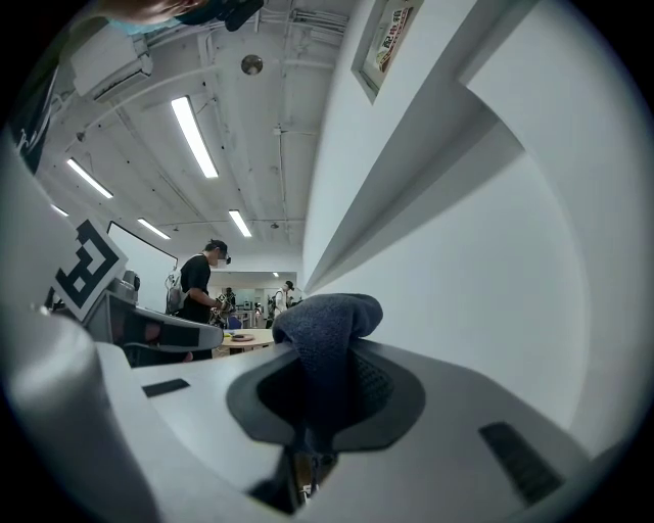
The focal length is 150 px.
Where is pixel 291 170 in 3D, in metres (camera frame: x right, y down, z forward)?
(-0.639, -1.590, 2.434)

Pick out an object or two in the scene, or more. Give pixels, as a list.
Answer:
- dark blue cloth [327, 319]

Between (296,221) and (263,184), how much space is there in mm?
1395

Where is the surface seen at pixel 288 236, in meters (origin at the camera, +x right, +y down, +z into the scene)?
(-1.298, -0.797, 4.925)

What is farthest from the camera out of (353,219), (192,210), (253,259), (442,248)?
(253,259)

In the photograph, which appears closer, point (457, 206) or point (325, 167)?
point (457, 206)

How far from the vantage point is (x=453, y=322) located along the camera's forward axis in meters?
0.328

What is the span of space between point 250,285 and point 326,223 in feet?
17.519

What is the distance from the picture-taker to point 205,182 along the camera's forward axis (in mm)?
2628

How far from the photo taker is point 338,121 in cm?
77.3

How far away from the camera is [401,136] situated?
295 millimetres

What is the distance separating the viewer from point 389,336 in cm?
62.1

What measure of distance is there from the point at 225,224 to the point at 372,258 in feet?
16.042

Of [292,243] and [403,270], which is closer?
[403,270]

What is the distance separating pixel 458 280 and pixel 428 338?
8.39 inches

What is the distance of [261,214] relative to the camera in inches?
150.82

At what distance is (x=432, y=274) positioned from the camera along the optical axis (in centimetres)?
41.0

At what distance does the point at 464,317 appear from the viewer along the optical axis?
0.297 metres
